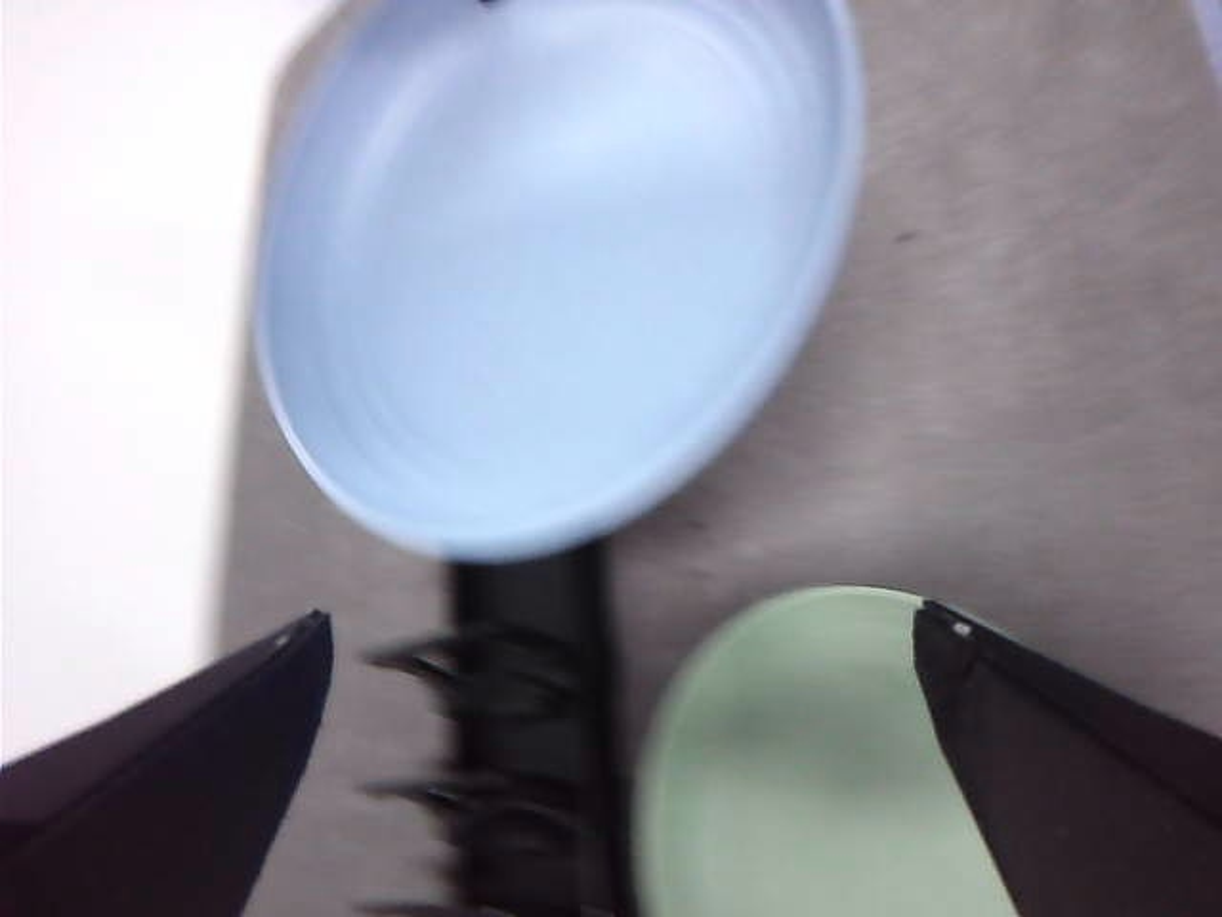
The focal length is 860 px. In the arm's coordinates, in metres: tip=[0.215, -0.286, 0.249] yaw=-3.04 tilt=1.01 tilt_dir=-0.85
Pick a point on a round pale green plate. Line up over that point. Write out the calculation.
Round pale green plate: at (799, 793)
Where the gripper would land: (1109, 743)
Offset right in the image ≈ -0.120 m
Offset up in the image ≈ -0.013 m
Image right, in the arm's axes = (cos(yaw), sin(yaw)) = (cos(-3.04), sin(-3.04)) = (-0.995, -0.101)
Image up, in the arm's axes = (-sin(yaw), cos(yaw)) = (0.101, -0.995)
Move = offset right * image right + offset up * image up = -0.120 * (-0.995, -0.101) + (-0.013) * (0.101, -0.995) = (0.118, 0.025) m
Target = tip + move = (0.215, -0.286) + (0.118, 0.025) = (0.333, -0.261) m
Length of the move = sqrt(0.118^2 + 0.025^2) = 0.121 m
Lined up before moving (within 0.02 m)? 0.121 >= 0.02, so no
